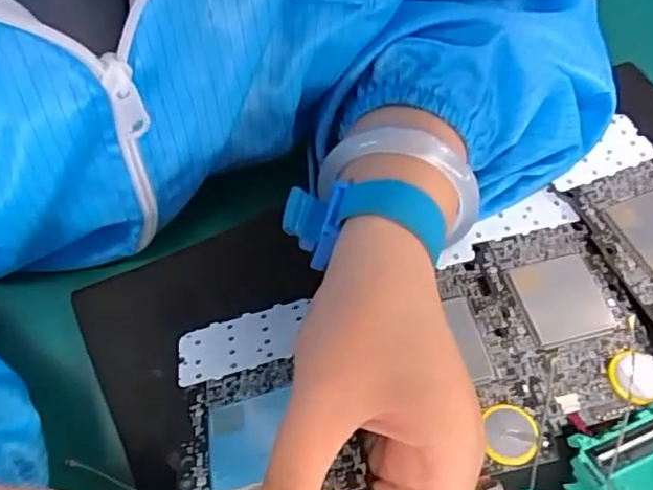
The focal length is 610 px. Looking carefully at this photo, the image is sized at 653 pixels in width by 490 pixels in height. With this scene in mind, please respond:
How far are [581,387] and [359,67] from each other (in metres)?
0.172

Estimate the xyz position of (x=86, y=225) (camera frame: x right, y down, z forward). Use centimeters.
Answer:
(-9.7, -0.8, 24.0)

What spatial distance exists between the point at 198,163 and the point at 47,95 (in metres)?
0.071

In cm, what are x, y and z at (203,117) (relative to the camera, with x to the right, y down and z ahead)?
(-4.8, -5.0, 23.7)

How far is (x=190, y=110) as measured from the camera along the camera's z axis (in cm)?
23.2

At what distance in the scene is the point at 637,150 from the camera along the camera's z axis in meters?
0.337

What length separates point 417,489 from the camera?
181 millimetres

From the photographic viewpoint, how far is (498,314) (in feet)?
0.922

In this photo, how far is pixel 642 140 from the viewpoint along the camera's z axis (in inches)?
13.28

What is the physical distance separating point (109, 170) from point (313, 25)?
3.77 inches

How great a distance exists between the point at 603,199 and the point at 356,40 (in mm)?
158

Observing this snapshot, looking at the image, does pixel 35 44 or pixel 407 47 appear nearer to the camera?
pixel 35 44

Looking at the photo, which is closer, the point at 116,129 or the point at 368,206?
the point at 116,129

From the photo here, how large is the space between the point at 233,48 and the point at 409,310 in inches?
4.46

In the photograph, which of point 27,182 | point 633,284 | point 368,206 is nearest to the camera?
point 27,182

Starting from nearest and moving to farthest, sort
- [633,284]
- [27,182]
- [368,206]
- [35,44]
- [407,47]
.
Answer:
1. [35,44]
2. [27,182]
3. [368,206]
4. [407,47]
5. [633,284]

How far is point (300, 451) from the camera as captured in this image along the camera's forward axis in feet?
0.603

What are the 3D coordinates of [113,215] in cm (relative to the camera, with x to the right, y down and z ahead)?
(-8.6, -1.2, 24.0)

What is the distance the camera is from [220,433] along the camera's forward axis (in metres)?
0.226

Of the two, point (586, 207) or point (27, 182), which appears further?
point (586, 207)

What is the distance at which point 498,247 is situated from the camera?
11.97 inches

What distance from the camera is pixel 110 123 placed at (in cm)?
20.8

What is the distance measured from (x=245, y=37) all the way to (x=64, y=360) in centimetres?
17.4
